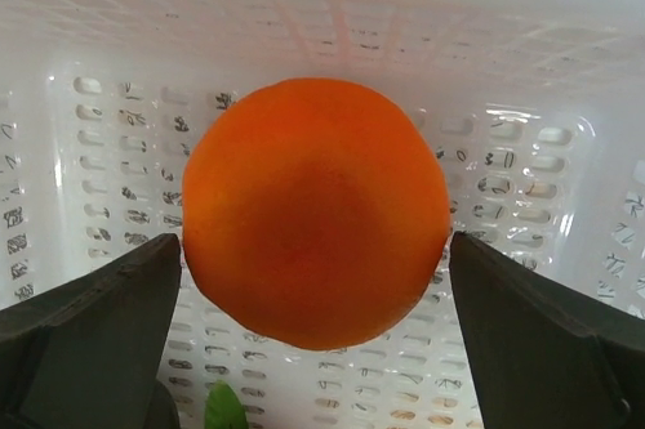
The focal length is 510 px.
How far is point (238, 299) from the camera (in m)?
0.134
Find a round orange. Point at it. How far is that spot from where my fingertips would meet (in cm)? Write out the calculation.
Where the fingertips would meet: at (314, 246), depth ≈ 14.9 cm
Round orange: at (317, 211), depth ≈ 12.6 cm
Ahead = object depth - fingertip depth = 12.6 - 14.9 = -2.3 cm
Right of the fingertips ≈ 0.1 cm
Down from the fingertips ≈ -1.1 cm
Distance = sqrt(ahead^2 + right^2 + down^2) = sqrt((-2.3)^2 + 0.1^2 + (-1.1)^2) = 2.6 cm
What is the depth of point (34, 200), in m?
0.182
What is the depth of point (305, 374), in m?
0.209
